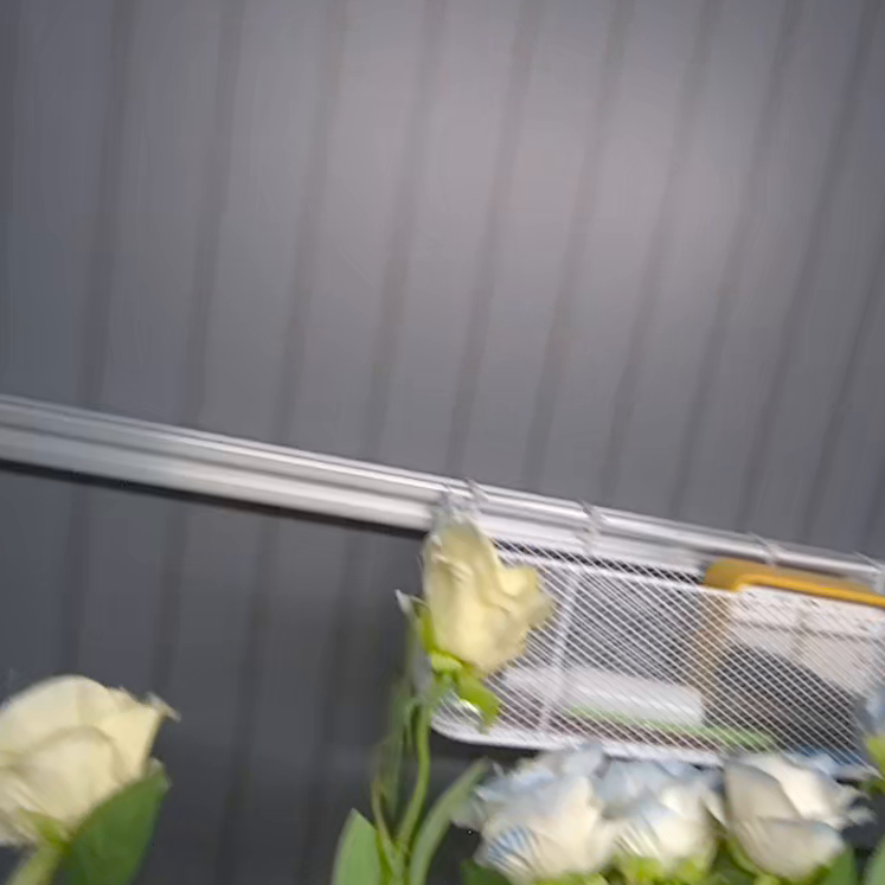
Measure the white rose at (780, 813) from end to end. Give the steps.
Real size ≈ 5.2 cm
Endpoints: (745, 855), (822, 764)
Size in pixels = √((822 - 745)² + (855 - 764)²) = 119 px
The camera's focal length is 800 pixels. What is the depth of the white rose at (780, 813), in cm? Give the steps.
Depth = focal length × real size / size in pixels = 800 × 5.2 / 119 = 35.0 cm
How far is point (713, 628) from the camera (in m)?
0.527
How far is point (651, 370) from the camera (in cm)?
55.6
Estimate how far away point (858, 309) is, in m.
0.573
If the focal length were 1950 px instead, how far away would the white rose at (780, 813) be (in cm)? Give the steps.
Depth = focal length × real size / size in pixels = 1950 × 5.2 / 119 = 85.2 cm
